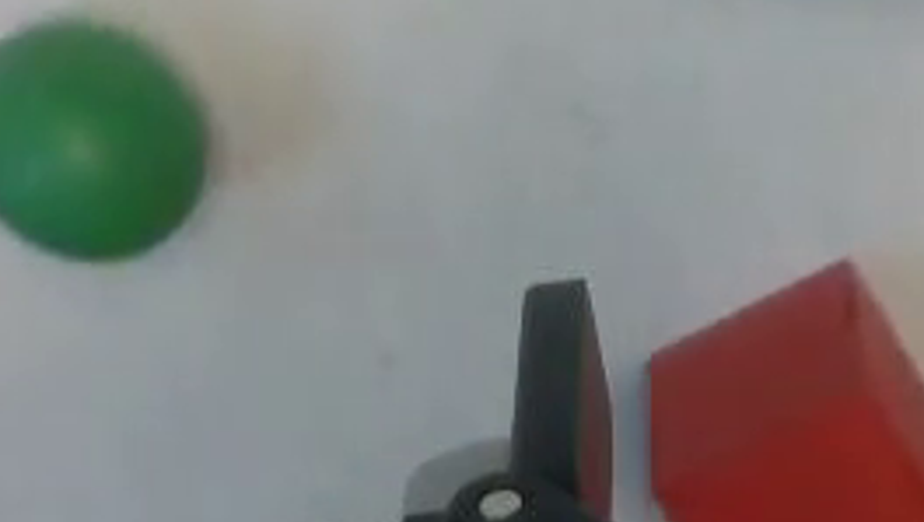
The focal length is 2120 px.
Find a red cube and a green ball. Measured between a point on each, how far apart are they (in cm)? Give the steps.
Red cube: pixel (803, 464), depth: about 41.5 cm
Green ball: pixel (82, 131), depth: about 38.0 cm
Difference in the image plane: about 14.1 cm
Depth difference = 41.5 - 38.0 = 3.5 cm
Total distance = sqrt(difference in the image plane^2 + depth difference^2) = sqrt(14.1^2 + 3.5^2) = 14.5 cm
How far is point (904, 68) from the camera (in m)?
0.417
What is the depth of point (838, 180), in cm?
43.2
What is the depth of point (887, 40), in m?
0.414
